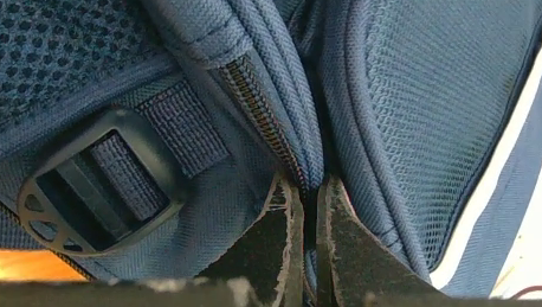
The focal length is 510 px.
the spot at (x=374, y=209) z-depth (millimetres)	132
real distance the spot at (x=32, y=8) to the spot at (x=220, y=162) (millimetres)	55
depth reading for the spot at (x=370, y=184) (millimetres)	130
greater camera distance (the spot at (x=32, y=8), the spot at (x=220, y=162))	spot at (x=220, y=162)
